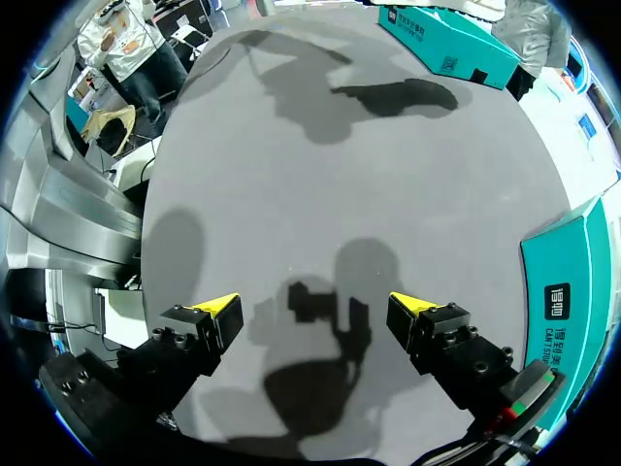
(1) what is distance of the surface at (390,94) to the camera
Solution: 30.1 centimeters
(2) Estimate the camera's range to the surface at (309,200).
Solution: 25.2 centimeters
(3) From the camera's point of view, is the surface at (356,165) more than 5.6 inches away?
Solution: yes
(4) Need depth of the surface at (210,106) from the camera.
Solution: 33.0 centimeters
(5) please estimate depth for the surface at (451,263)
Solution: 21.4 centimeters
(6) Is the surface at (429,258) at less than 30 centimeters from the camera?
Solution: yes
